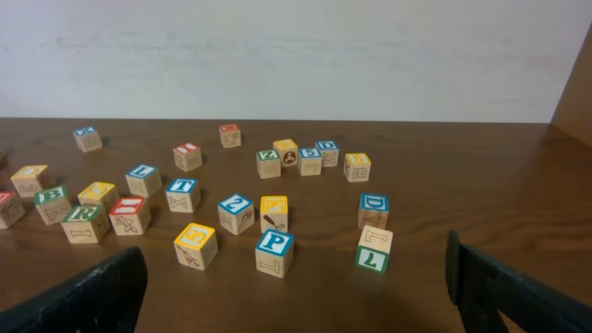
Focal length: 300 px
If this photo were printed on clear film and viewed from the back, would the patterned cube at <235, 208> be on the right or left of the yellow-faced cube at <356, 166>? right
In which direction, rightward or leftward from the camera, would a sideways sweep of the yellow-faced cube at <356, 166> bring it into contact with the patterned cube at <235, 208>? leftward
